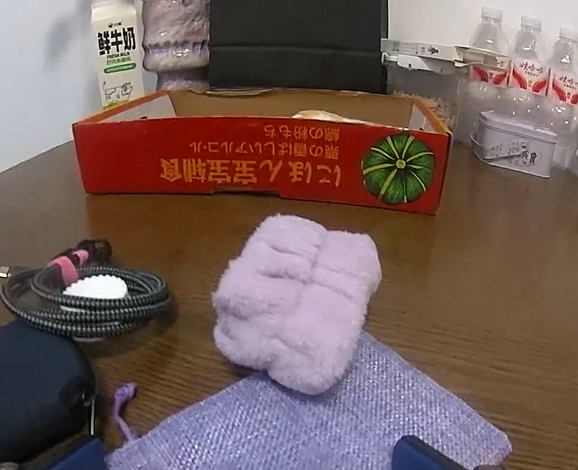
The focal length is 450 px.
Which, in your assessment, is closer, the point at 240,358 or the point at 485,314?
the point at 240,358

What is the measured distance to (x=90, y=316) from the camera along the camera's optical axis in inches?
7.09

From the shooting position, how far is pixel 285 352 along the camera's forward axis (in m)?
0.16

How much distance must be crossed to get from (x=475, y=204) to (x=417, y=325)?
226mm

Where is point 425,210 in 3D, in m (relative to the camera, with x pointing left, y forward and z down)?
(-0.113, 0.363, -0.024)

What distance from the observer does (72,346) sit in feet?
0.55

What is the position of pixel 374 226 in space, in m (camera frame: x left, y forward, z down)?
(-0.065, 0.340, -0.008)

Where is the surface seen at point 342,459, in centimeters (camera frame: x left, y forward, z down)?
(-2.0, 14.3, 7.7)

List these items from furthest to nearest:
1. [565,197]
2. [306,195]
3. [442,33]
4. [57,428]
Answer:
[442,33] > [565,197] > [306,195] > [57,428]

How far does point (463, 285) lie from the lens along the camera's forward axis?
26.6 cm

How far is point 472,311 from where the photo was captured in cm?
24.1

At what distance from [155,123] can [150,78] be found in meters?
0.44

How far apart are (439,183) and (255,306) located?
24.0cm

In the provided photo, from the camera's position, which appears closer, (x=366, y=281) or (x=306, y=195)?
(x=366, y=281)

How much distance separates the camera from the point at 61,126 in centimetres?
92.3

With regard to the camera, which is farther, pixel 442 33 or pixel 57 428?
pixel 442 33

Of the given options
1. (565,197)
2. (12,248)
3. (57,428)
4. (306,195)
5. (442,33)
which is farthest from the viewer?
(442,33)

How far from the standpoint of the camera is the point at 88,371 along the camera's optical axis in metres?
0.16

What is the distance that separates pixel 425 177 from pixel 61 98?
33.90 inches

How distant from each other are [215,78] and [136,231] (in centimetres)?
41.5

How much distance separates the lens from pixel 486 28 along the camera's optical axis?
0.58m

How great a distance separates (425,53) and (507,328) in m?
0.43

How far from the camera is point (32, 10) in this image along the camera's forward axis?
812mm
